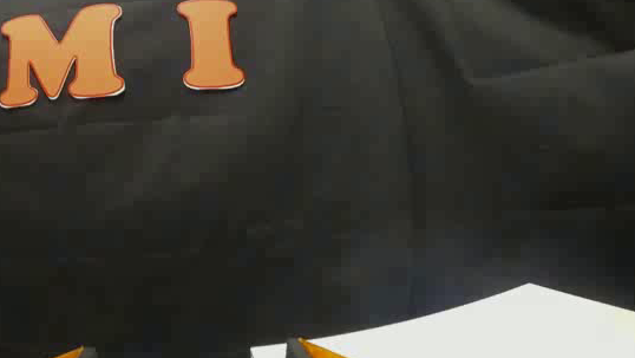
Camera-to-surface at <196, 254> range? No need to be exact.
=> That's 103cm.
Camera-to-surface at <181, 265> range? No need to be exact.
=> That's 102cm.
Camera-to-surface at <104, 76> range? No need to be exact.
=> That's 95cm.
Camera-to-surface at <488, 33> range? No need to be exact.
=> That's 122cm.
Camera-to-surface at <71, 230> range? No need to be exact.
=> That's 92cm.
